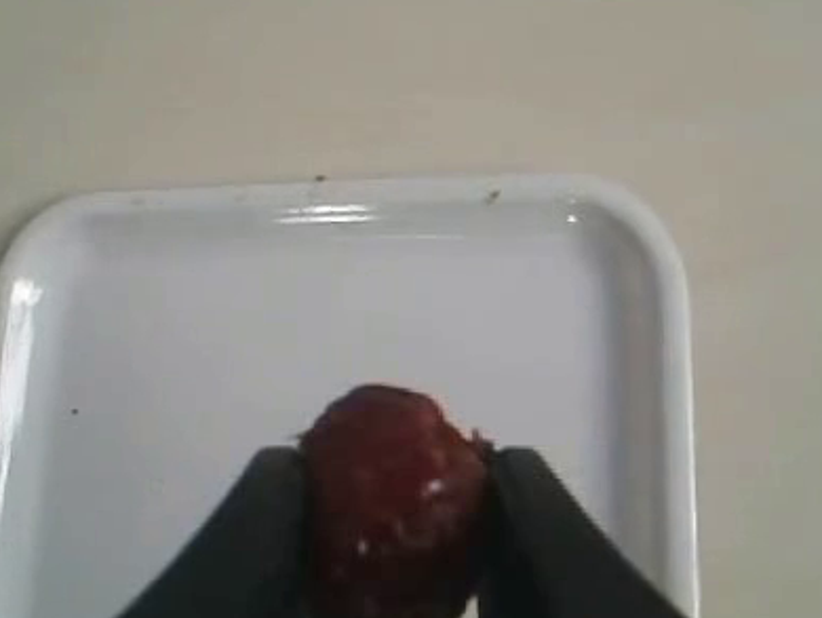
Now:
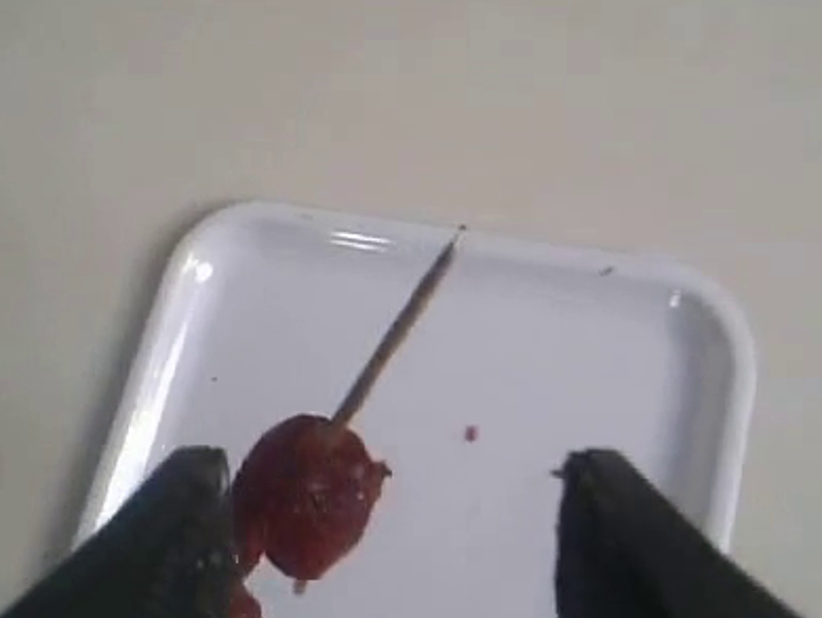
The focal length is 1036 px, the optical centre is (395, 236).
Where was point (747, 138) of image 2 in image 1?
[628, 3]
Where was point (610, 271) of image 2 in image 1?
[496, 195]
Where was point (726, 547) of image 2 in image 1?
[687, 497]
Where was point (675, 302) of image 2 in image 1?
[574, 217]
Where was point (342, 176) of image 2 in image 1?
[174, 145]
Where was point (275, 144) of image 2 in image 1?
[92, 123]
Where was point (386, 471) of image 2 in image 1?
hidden
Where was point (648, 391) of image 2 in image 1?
[566, 329]
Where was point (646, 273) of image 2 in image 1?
[537, 189]
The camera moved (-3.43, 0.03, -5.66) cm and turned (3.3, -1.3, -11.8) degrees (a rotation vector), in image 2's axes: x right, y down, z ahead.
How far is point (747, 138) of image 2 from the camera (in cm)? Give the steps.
In image 1: (628, 3)
Lens distortion: small
Corrected for the turn = (628, 3) rotated by (-3.3, 1.3, 11.8) degrees = (687, 118)
Shift in x = 687 - 747 = -60 px
Pixels from centre = 687 - 395 = 292 px
Depth = (focal length * move right - pixels from centre * move ahead) / shift = (1036 * (-3.43) - 292 * (-5.66)) / (-60) = (-3553.48 - (-1652.72)) / (-60) = -1900.76 / (-60) = 31.7 cm
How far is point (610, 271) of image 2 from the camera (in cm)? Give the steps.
In image 1: (496, 195)
Lens distortion: small
Corrected for the turn = (496, 195) rotated by (-3.3, 1.3, 11.8) degrees = (520, 278)
Shift in x = 520 - 610 = -90 px
Pixels from centre = 520 - 395 = 125 px
Depth = (focal length * move right - pixels from centre * move ahead) / shift = (1036 * (-3.43) - 125 * (-5.66)) / (-90) = (-3553.48 - (-707.5)) / (-90) = -2845.98 / (-90) = 31.6 cm
